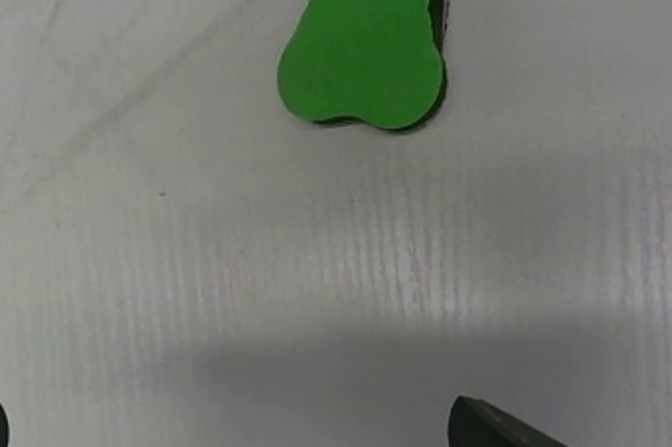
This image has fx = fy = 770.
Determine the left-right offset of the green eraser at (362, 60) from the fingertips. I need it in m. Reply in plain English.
The side offset from the fingertips to the green eraser at (362, 60) works out to 0.033 m right.

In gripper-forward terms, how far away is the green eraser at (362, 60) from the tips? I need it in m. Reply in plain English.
The along-axis distance from the fingertips to the green eraser at (362, 60) works out to 0.089 m.

